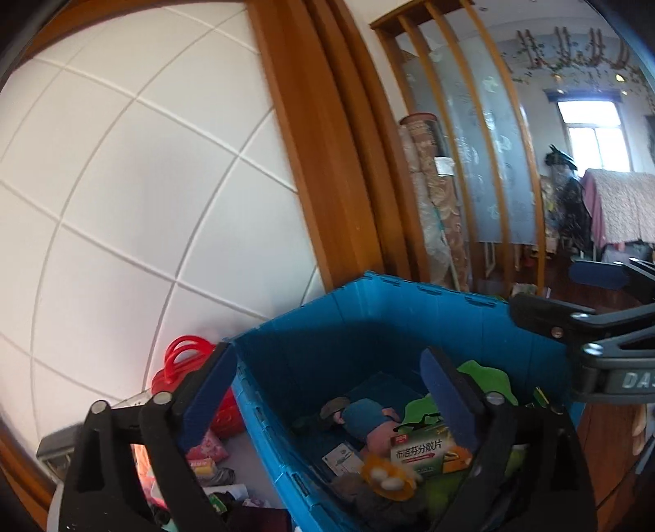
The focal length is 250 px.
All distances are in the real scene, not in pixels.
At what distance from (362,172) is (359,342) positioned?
1.790 feet

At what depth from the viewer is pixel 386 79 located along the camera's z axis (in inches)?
41.06

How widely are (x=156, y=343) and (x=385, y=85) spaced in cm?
153.0

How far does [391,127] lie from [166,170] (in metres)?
0.798

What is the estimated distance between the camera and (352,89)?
703 millimetres

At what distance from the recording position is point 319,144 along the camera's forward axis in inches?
27.70

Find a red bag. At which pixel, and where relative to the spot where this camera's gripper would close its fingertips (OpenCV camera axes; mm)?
(184, 364), offset (-364, 190, 413)

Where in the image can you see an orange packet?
[389,477]

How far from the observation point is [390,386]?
2.036 feet

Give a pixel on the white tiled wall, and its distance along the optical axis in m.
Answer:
(143, 184), 0.515 m

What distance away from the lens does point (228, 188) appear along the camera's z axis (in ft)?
2.190

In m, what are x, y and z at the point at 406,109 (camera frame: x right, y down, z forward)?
(0.454, -0.951, 1.143)

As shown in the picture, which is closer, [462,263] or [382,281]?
[382,281]

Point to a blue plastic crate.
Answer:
(369, 319)

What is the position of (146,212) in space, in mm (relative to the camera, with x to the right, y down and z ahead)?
(-485, -175, 533)

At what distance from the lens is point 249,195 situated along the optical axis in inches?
27.98

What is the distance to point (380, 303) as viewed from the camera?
2.020 ft

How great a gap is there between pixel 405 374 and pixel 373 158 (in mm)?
683

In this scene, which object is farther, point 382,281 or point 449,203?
point 449,203

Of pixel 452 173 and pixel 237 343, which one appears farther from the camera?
pixel 452 173

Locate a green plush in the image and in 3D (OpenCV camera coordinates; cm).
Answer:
(487, 379), at (28.3, 17.9, 34.9)

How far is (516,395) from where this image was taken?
0.316m
